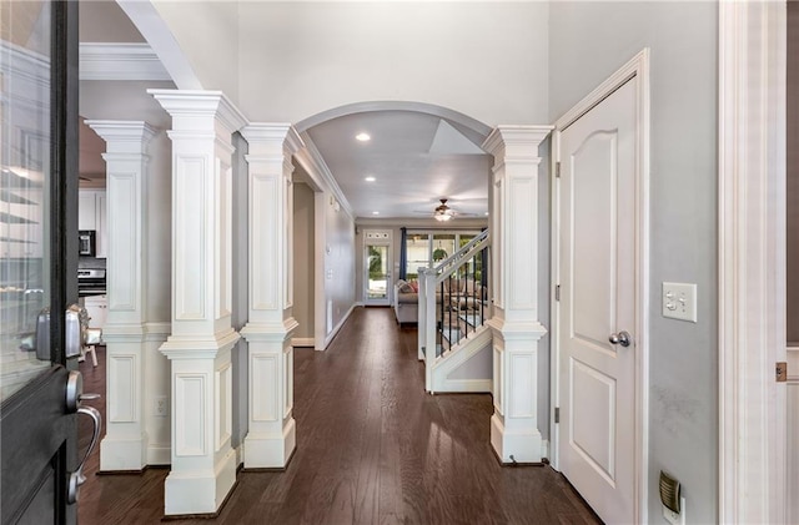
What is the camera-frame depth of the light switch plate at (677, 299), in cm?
132.4
